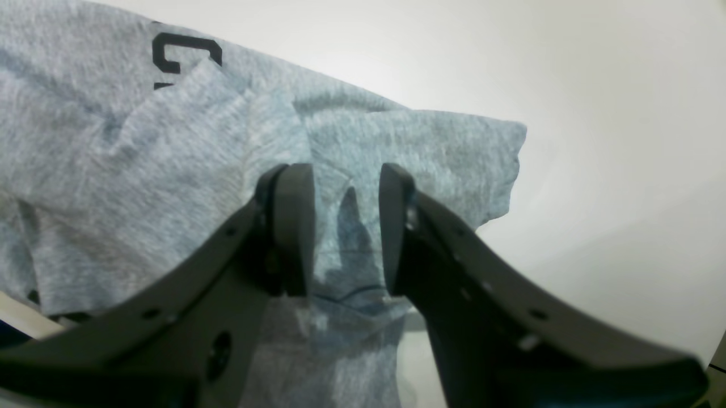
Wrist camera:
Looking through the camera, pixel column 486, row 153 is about 6.5 inches away.
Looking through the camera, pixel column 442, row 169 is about 6.8 inches away.
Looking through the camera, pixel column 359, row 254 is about 6.7 inches away.
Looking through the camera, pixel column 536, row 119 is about 7.7 inches away.
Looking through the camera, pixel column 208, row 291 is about 2.4 inches away.
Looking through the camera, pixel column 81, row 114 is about 5.6 inches away.
